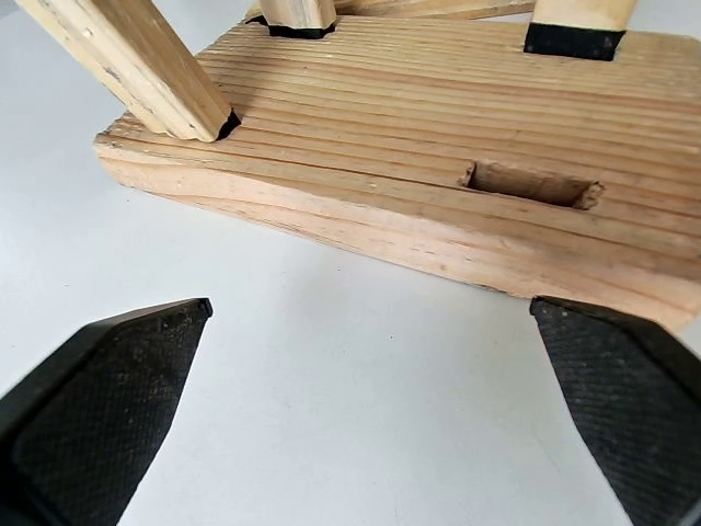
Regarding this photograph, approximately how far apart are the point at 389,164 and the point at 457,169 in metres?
0.025

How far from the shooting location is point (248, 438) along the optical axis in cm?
11.3

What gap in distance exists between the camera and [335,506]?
3.96 inches

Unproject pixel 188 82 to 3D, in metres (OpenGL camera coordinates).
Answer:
(-0.068, 0.080, -0.133)

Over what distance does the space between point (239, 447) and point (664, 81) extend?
0.697 ft

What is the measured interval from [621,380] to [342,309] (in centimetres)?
9.2

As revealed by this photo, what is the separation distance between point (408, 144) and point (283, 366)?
3.92 inches

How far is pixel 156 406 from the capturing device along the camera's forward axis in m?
0.075

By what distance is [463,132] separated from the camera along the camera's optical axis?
0.429 ft

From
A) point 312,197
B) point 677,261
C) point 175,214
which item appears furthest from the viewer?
point 175,214

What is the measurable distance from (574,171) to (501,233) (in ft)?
0.121

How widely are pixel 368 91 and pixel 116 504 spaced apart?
16.7cm

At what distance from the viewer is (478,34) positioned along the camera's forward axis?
0.165 m

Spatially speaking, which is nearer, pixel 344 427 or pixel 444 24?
pixel 344 427

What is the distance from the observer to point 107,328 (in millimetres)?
65

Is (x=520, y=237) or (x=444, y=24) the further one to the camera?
(x=444, y=24)

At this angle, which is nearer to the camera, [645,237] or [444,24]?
[645,237]

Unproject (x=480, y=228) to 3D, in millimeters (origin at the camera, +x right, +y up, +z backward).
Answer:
(39, 18, -107)

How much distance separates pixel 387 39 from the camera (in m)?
0.176

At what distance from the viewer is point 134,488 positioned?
0.065m

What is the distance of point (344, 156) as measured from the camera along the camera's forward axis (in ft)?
0.439

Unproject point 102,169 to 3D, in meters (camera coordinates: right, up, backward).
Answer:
(-0.159, 0.071, -0.205)

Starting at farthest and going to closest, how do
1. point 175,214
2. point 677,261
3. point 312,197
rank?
point 175,214, point 312,197, point 677,261
